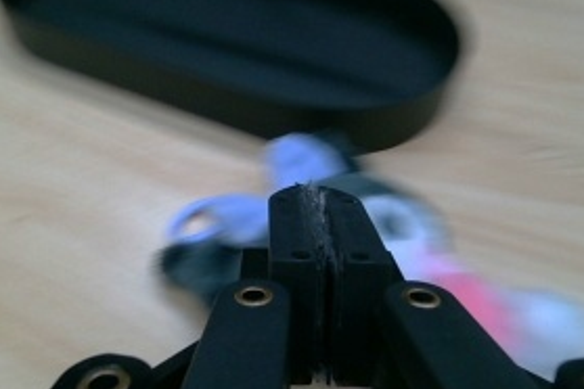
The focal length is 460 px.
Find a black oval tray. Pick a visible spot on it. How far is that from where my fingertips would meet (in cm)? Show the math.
Where the fingertips would meet: pixel (309, 235), depth ≈ 11.2 cm
Black oval tray: pixel (285, 47), depth ≈ 28.0 cm
Ahead = object depth − fingertip depth = 28.0 − 11.2 = 16.8 cm
Right of the fingertips ≈ -0.1 cm
Down from the fingertips ≈ -10.6 cm
Total distance = √(ahead² + right² + down²) = √(16.8² + (-0.1)² + (-10.6)²) = 19.9 cm
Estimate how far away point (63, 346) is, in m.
0.159
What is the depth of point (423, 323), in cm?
6.7
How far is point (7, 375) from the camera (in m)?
0.152
